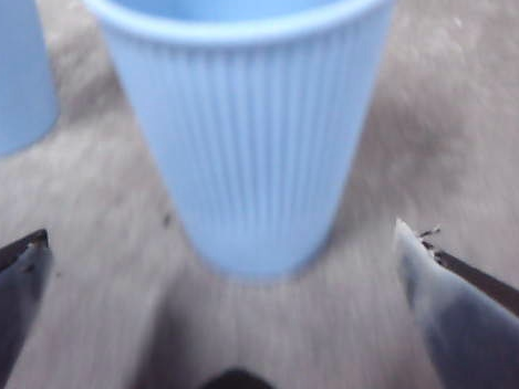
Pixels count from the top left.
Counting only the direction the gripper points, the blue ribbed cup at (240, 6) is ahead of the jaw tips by 7 centimeters.
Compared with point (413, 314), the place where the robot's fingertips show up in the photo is higher.
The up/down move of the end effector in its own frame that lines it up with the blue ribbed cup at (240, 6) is 6 centimeters up.
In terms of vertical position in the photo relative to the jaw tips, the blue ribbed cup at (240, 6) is further up.
